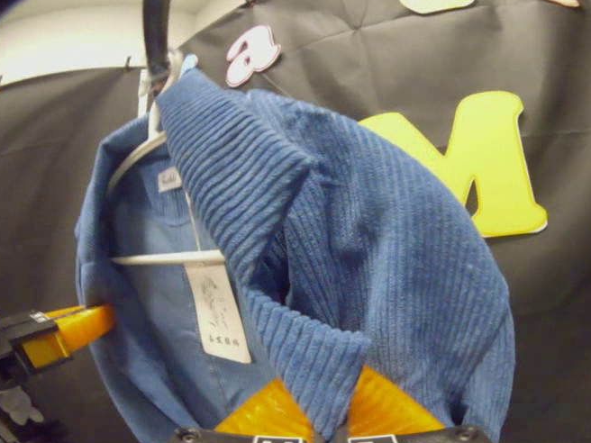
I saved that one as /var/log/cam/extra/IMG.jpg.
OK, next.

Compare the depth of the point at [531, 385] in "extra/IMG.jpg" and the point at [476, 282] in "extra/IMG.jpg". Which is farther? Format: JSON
{"result": "point at [531, 385] in \"extra/IMG.jpg\""}

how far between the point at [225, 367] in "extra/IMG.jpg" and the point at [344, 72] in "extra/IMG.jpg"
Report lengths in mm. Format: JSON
{"result_mm": 676}

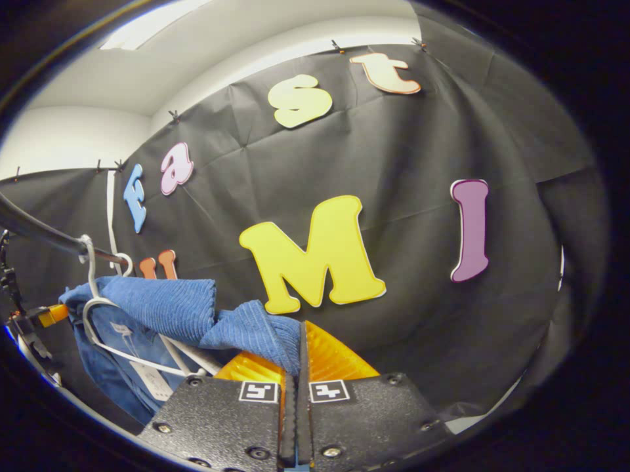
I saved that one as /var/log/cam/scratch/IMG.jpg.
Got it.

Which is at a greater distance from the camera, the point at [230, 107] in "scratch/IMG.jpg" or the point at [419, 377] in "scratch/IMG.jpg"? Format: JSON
{"result": "point at [230, 107] in \"scratch/IMG.jpg\""}

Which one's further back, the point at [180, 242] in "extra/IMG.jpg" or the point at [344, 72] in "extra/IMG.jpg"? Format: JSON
{"result": "point at [344, 72] in \"extra/IMG.jpg\""}

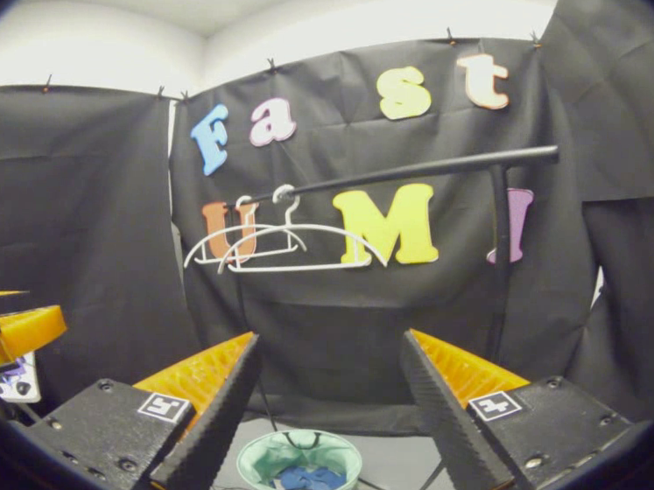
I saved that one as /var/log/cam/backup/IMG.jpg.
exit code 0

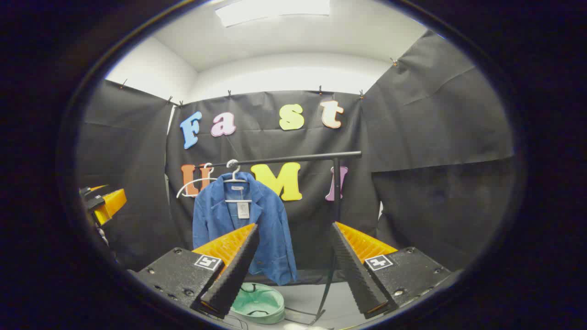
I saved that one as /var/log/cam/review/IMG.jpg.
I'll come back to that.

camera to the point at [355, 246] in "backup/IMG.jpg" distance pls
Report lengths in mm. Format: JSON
{"result_mm": 922}

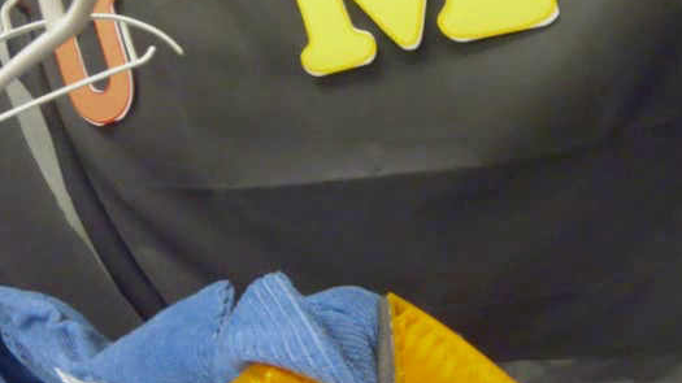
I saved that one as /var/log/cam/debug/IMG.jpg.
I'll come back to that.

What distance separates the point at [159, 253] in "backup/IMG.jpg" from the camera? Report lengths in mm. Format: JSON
{"result_mm": 1151}

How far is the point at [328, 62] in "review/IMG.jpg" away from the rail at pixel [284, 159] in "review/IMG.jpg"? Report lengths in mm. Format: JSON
{"result_mm": 1804}

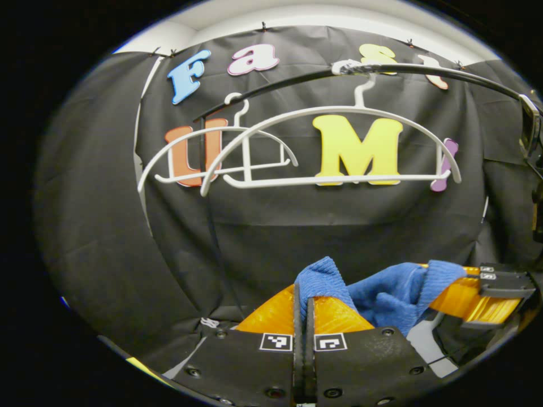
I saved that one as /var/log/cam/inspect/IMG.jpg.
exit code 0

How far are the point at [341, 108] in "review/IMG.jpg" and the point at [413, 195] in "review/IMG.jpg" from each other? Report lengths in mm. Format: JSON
{"result_mm": 941}

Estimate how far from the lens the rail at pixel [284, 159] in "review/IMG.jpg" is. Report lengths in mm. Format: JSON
{"result_mm": 447}

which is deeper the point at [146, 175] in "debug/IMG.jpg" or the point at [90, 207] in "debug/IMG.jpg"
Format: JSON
{"result": "point at [90, 207] in \"debug/IMG.jpg\""}

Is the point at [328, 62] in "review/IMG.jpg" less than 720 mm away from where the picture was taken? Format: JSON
{"result": false}

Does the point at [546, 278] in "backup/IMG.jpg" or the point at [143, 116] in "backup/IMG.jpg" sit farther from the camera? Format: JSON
{"result": "point at [143, 116] in \"backup/IMG.jpg\""}

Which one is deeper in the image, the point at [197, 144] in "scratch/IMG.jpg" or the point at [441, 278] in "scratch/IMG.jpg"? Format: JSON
{"result": "point at [197, 144] in \"scratch/IMG.jpg\""}

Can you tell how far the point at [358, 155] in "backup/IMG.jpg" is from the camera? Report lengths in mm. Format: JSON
{"result_mm": 961}

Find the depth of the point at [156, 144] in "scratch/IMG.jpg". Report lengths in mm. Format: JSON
{"result_mm": 730}

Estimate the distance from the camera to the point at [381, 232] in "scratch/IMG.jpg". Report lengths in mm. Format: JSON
{"result_mm": 484}

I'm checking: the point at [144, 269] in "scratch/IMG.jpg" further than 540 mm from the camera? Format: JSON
{"result": true}

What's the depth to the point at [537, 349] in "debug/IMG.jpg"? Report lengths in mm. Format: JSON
{"result_mm": 719}

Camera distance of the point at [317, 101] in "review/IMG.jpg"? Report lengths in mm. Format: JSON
{"result_mm": 1130}

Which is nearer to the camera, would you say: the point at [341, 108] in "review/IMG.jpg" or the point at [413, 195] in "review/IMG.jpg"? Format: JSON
{"result": "point at [413, 195] in \"review/IMG.jpg\""}

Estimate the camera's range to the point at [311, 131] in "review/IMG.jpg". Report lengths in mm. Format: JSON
{"result_mm": 1085}

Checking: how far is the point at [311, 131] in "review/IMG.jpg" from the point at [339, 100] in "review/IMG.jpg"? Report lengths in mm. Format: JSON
{"result_mm": 443}

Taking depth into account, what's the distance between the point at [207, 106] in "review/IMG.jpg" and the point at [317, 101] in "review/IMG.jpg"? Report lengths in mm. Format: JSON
{"result_mm": 1012}

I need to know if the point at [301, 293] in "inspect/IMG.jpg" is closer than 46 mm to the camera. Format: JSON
{"result": false}

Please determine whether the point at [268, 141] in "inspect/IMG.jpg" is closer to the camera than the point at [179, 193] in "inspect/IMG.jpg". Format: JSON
{"result": true}

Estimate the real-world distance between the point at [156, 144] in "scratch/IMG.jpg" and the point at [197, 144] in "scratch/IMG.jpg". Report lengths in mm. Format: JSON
{"result_mm": 357}

